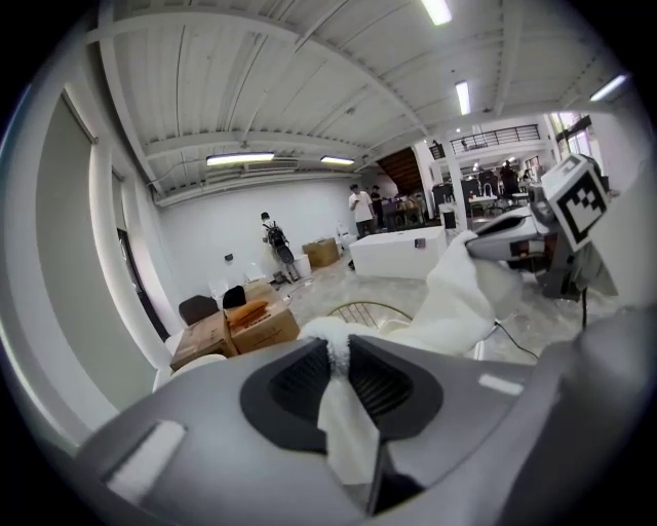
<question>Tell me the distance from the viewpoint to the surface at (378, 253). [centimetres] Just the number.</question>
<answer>226.7</answer>
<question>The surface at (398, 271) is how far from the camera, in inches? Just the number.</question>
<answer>83.7</answer>
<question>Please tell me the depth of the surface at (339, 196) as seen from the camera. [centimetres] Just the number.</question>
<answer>516.2</answer>
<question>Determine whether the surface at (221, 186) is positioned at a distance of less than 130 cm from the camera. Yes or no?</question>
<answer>No.</answer>
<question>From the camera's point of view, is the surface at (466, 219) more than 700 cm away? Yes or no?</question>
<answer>No.</answer>
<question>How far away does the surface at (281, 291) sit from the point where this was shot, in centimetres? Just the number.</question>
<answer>301.0</answer>
